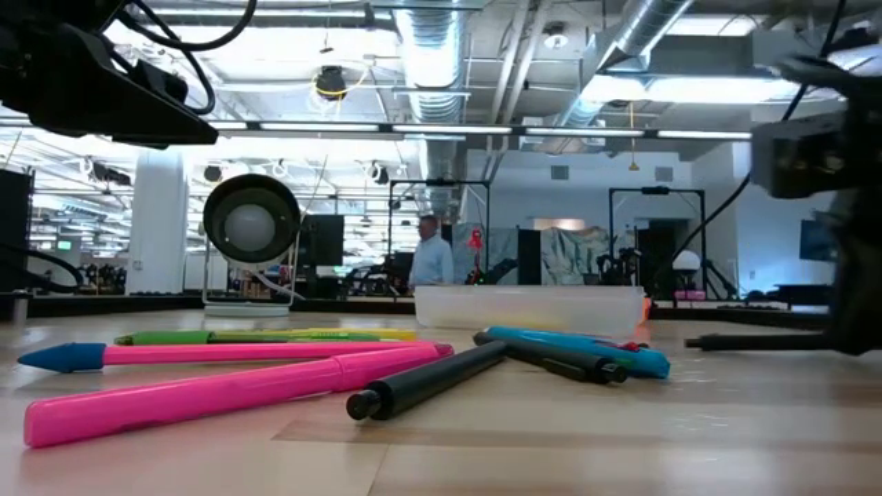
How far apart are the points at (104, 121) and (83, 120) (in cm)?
1.0
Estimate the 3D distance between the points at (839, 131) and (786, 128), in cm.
4.6
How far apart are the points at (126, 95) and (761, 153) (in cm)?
36.2
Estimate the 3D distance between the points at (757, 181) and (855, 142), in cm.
6.0
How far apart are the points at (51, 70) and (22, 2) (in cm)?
5.5
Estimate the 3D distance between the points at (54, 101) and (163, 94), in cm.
6.2
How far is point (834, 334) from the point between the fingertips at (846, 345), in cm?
0.8
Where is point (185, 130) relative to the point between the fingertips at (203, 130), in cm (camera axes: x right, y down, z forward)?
-0.3, 0.4, -1.4
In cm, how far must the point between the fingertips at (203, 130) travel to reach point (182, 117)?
1.7
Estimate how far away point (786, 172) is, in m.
0.222
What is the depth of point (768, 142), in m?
0.232
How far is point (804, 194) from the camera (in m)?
0.221
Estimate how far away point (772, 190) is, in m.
0.235
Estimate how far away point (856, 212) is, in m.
0.250
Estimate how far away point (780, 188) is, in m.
0.227
